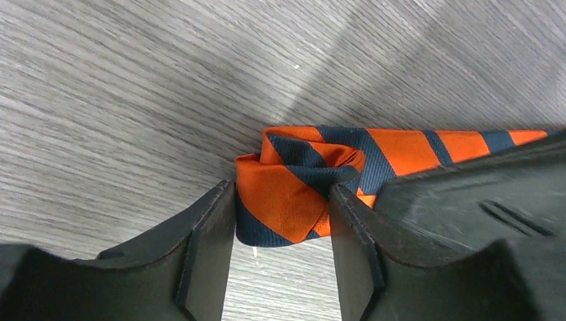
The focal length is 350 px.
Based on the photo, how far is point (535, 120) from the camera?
8.54 inches

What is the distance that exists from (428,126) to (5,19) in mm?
184

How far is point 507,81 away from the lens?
19.8 centimetres

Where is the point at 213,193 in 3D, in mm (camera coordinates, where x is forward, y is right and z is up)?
(129, -25, -12)

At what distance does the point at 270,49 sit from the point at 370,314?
4.12 inches

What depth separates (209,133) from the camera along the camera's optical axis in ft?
0.47

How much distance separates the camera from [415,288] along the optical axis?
5.2 centimetres

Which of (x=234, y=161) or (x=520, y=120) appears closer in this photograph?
(x=234, y=161)

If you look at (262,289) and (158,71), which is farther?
(262,289)

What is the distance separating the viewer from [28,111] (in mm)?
119

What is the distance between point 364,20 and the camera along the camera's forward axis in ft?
0.50

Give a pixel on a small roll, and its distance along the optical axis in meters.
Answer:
[287, 188], 0.139 meters

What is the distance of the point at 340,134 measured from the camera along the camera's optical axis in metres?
0.16

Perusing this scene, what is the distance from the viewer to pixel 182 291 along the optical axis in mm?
76

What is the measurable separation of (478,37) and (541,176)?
10.5 centimetres

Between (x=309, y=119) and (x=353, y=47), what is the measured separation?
3.7cm

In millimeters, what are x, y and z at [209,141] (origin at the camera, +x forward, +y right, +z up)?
(146, -30, 8)

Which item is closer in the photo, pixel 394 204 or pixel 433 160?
pixel 394 204
